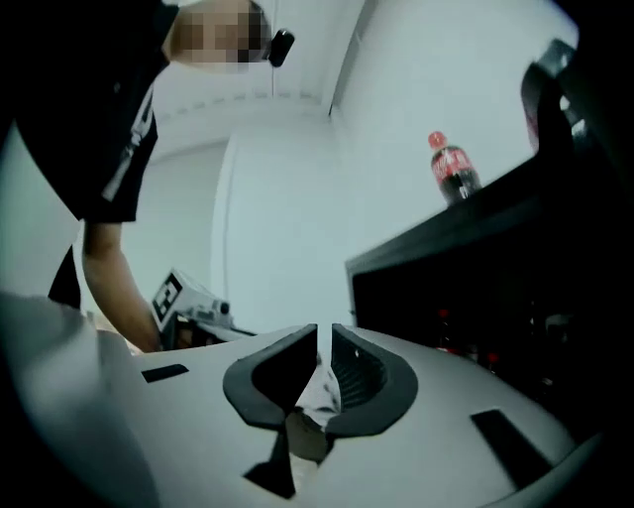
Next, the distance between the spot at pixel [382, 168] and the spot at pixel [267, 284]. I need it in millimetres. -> 951
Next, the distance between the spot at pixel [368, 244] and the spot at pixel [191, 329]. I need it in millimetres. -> 892
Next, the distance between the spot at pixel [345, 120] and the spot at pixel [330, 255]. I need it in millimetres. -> 1219
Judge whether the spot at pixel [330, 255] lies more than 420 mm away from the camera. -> yes
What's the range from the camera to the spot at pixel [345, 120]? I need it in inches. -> 42.6
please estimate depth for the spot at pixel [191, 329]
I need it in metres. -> 0.137
